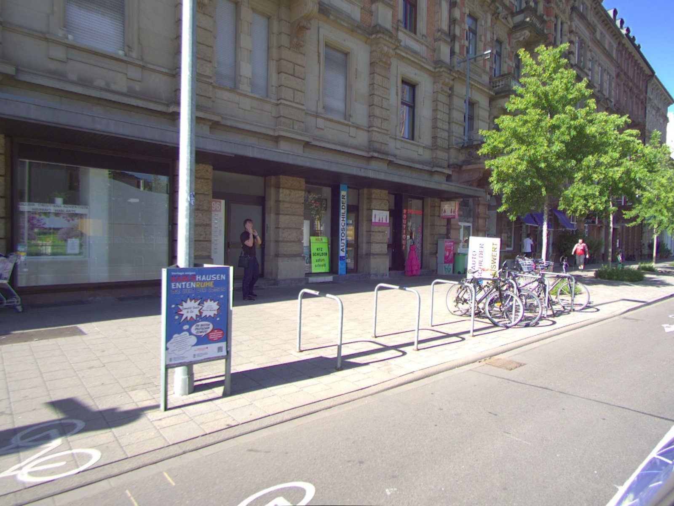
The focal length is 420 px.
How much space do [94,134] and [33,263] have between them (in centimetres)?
269

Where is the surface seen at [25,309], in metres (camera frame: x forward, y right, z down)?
(7.39, -5.54, 0.97)

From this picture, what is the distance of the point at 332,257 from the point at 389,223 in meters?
3.19

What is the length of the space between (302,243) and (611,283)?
11.8 metres

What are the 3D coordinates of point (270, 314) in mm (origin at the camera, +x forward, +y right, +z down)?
(7914, -1259, 1114)

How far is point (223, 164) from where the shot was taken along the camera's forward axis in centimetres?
1057

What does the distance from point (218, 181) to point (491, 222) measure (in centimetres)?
1611

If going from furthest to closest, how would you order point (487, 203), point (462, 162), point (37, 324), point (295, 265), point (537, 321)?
point (487, 203) → point (462, 162) → point (295, 265) → point (537, 321) → point (37, 324)

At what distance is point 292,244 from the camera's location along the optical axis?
1227cm

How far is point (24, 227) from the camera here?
26.4ft

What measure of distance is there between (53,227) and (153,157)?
2.45 metres

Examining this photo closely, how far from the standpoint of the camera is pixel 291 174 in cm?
1211

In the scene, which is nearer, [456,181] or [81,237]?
[81,237]

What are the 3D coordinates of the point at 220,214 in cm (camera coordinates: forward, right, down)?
(1129, -316, -100)

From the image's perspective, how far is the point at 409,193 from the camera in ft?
54.7

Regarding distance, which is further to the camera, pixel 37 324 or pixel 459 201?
pixel 459 201

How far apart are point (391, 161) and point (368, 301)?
24.4 ft

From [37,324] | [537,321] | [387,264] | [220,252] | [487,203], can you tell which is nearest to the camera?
[37,324]

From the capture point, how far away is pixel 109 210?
889cm

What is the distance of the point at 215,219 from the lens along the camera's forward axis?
11.2 m

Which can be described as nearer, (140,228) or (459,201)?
(140,228)

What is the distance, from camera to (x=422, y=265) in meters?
17.5

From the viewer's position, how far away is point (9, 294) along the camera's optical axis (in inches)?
287
